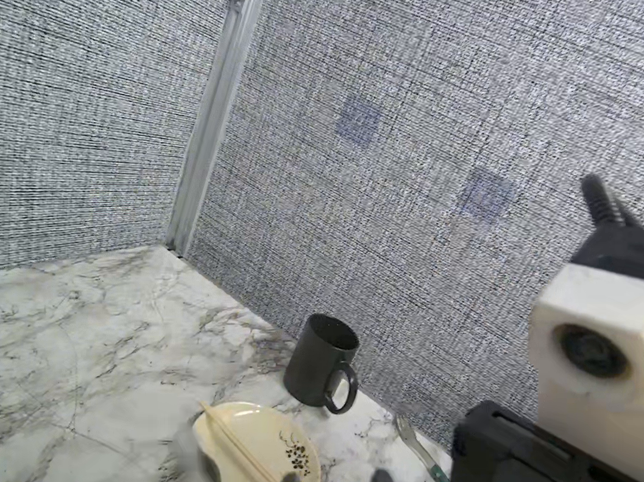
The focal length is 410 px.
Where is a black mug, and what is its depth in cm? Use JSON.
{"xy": [315, 352], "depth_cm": 54.0}
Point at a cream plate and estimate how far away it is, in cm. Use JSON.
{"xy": [262, 428], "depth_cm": 48.1}
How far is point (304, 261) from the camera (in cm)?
73.9
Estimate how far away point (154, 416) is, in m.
0.442
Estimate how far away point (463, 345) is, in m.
0.646
